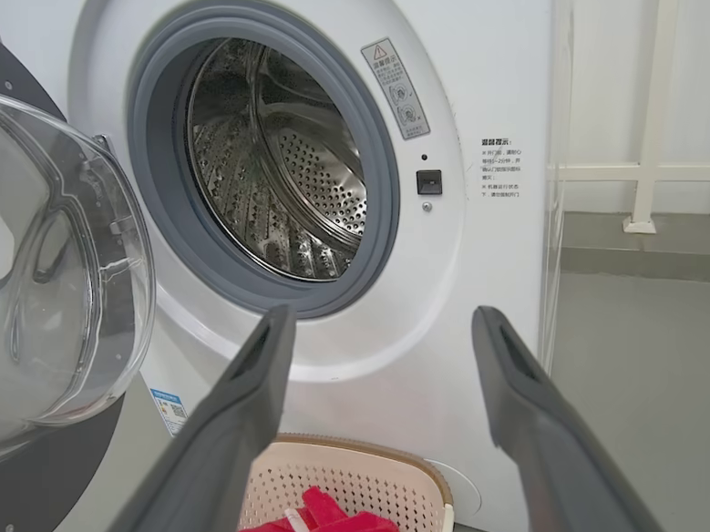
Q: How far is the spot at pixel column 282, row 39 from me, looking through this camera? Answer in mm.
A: 370 millimeters
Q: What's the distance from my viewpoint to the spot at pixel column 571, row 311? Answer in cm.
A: 92.4 centimeters
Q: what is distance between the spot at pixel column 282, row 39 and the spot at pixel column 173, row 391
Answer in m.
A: 0.532 meters
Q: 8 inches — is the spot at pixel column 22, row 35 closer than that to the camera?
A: nope
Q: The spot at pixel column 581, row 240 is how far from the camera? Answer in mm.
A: 1055 millimeters
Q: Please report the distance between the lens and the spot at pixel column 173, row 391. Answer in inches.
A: 26.8 inches
